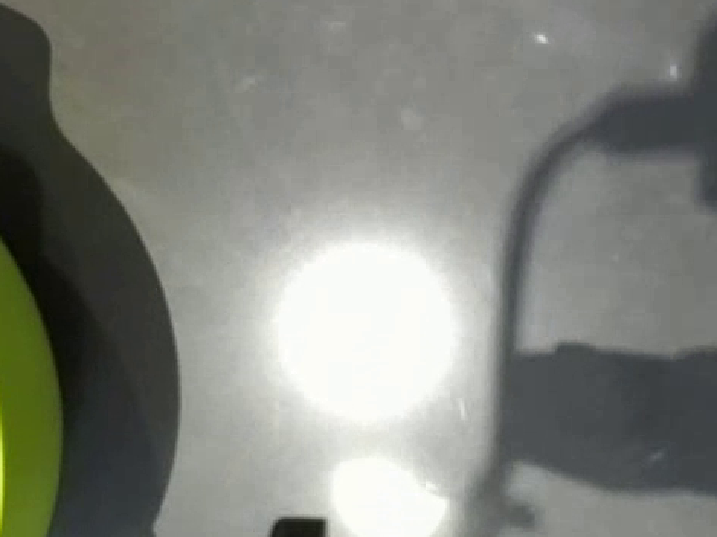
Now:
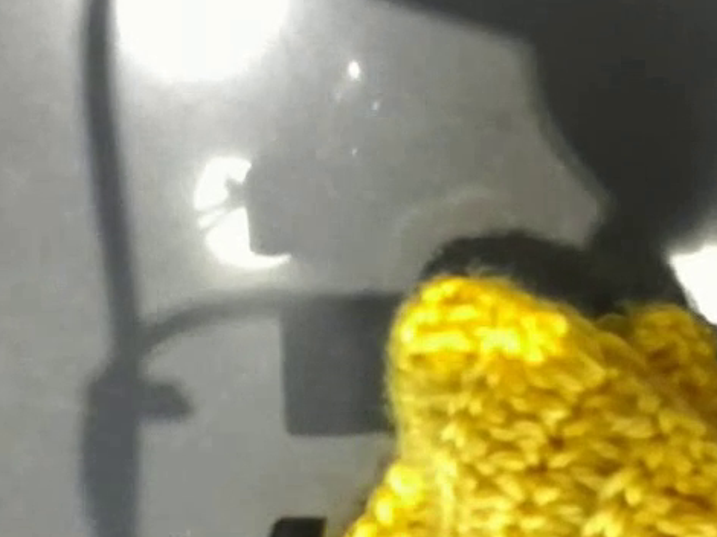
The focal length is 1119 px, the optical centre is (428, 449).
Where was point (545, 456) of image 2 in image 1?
out of view
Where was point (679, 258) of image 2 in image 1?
out of view
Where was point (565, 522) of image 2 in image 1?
out of view
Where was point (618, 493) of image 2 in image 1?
out of view
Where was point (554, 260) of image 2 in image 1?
out of view
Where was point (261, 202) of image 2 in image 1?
out of view
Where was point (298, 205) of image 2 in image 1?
out of view
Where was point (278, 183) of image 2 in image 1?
out of view
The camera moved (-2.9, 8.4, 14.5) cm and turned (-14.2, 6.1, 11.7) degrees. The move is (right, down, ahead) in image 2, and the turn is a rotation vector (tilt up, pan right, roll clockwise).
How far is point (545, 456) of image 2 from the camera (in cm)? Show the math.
Same point in image 1: out of view, so can't triangulate
Estimated depth: about 18.1 cm
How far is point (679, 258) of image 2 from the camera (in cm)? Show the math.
Same point in image 1: out of view, so can't triangulate
Estimated depth: about 22.7 cm
